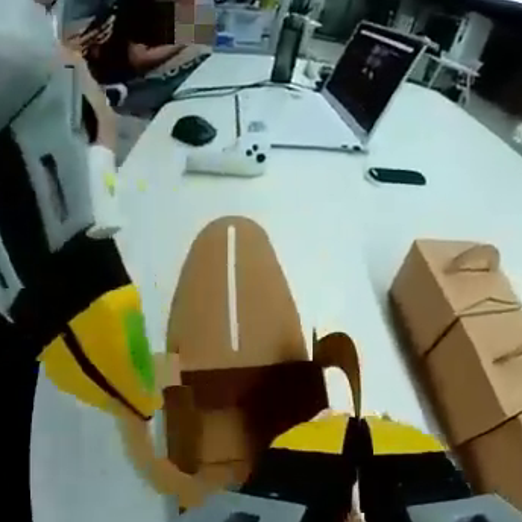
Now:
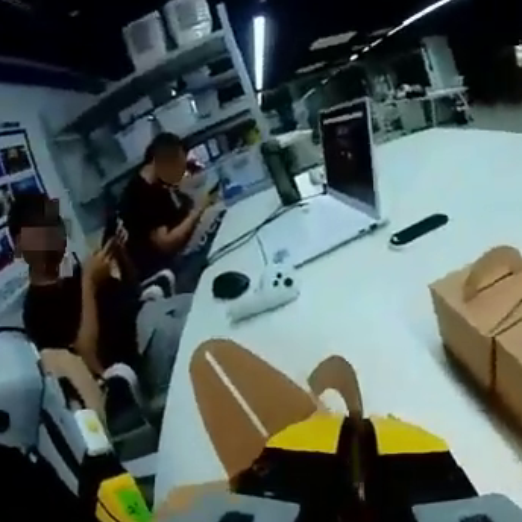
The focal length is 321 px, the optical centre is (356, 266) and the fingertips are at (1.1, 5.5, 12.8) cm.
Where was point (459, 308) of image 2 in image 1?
[437, 277]
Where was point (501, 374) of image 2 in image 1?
[443, 347]
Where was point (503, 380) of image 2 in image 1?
[441, 353]
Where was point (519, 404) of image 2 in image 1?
[447, 379]
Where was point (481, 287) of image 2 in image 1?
[462, 268]
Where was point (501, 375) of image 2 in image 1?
[442, 349]
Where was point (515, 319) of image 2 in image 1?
[479, 310]
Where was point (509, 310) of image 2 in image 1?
[477, 300]
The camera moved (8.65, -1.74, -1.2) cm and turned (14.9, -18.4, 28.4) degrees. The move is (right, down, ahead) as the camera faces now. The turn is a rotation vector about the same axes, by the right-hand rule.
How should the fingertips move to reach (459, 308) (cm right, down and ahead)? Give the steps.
Same point in image 1: (437, 277)
Lens distortion: small
Corrected for the turn = (437, 277) rotated by (-14.9, 18.4, -28.4) degrees = (578, 292)
Disparity in x = 578 - 459 = 119 px
Pixels from centre = 578 - 356 = 222 px
Depth = (focal length * move right - pixels from centre * move ahead) / disparity = (321 * 8.65 - 222 * (-1.2)) / 119 = (2776.65 - (-266.4)) / 119 = 3043.05 / 119 = 25.6 cm
Right of the camera ≈ 8.6 cm
Down from the camera ≈ 3.6 cm
From the fingertips = (right, down, depth) - fingertips = (8.6, 3.6, 25.6) - (1.1, 5.5, 12.8) = (7.5, -1.9, 12.8) cm
Would the fingertips close on that exact spot? no
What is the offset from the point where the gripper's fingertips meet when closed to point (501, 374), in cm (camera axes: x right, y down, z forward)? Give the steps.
Same point in image 1: (443, 347)
Lens distortion: significant, but it mostly cancels in the depth
Corrected for the turn = (443, 347) rotated by (-14.9, 18.4, -28.4) degrees = (644, 367)
Disparity in x = 644 - 501 = 143 px
Pixels from centre = 644 - 356 = 288 px
Depth = (focal length * move right - pixels from centre * move ahead) / disparity = (321 * 8.65 - 288 * (-1.2)) / 143 = (2776.65 - (-345.6)) / 143 = 3122.25 / 143 = 21.8 cm
Right of the camera ≈ 11.1 cm
Down from the camera ≈ 8.3 cm
From the fingertips = (right, down, depth) - fingertips = (11.1, 8.3, 21.8) - (1.1, 5.5, 12.8) = (10.0, 2.8, 9.0) cm
Would the fingertips close on that exact spot? no
